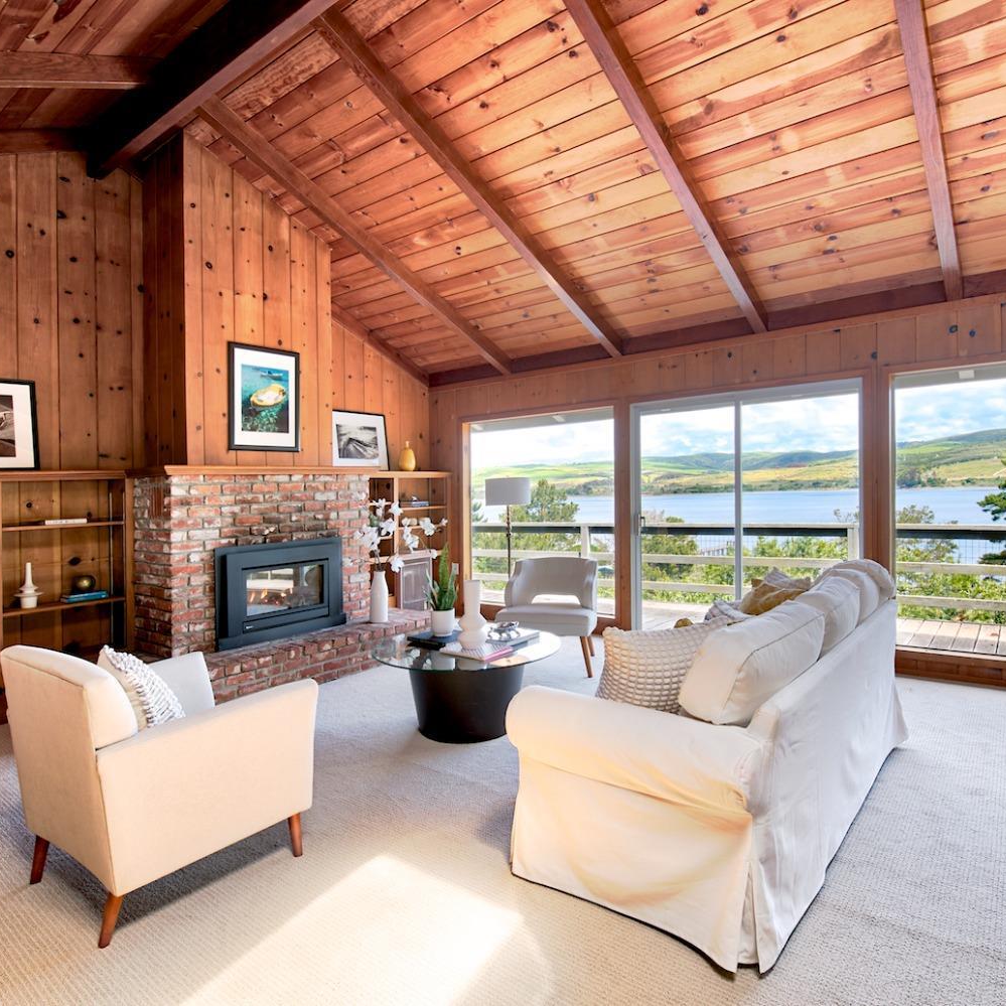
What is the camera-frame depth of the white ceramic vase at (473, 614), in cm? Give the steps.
Opposite edges: (476, 579), (472, 649)
Physical size across the view ≈ 36.1 cm
Size in the image = √((476 − 472)² + (649 − 579)²) = 70 px
Focal length ≈ 680 px
Depth = focal length × physical size / size in the image = 680 × 36.1 / 70 = 350.7 cm
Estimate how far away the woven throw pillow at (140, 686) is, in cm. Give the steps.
Opposite edges: (106, 645), (162, 724)
Physical size across the view ≈ 30.4 cm
Size in the image = √((162 − 106)² + (724 − 645)²) = 97 px
Depth = focal length × physical size / size in the image = 680 × 30.4 / 97 = 213.1 cm
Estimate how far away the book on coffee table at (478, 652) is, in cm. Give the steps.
Opposite edges: (440, 650), (514, 651)
Physical size across the view ≈ 37.4 cm
Size in the image = √((514 − 440)² + (651 − 650)²) = 74 px
Depth = focal length × physical size / size in the image = 680 × 37.4 / 74 = 343.7 cm
